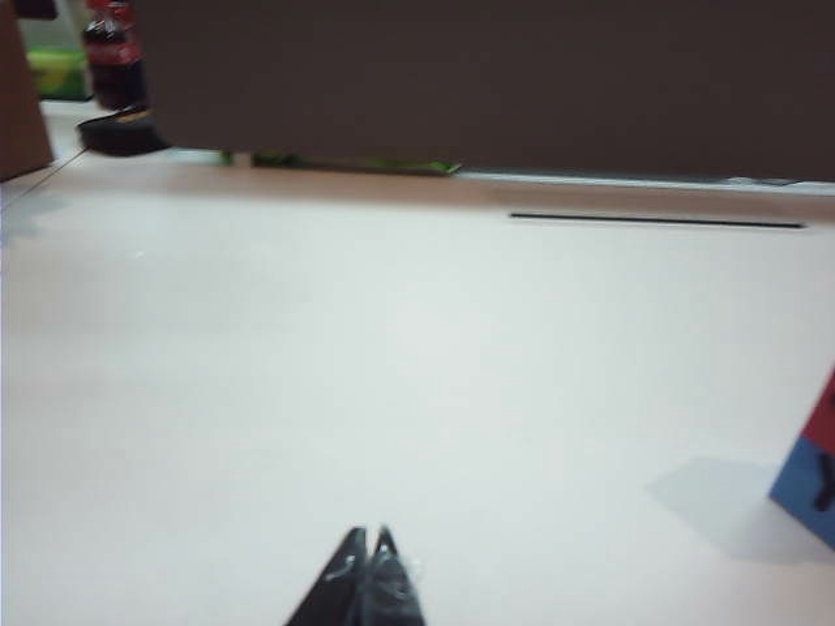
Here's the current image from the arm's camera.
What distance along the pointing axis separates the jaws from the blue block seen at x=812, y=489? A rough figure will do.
around 16 centimeters
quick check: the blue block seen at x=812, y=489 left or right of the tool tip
right
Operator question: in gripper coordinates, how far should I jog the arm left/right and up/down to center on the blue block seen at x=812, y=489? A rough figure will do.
right: 20 centimeters; down: 15 centimeters
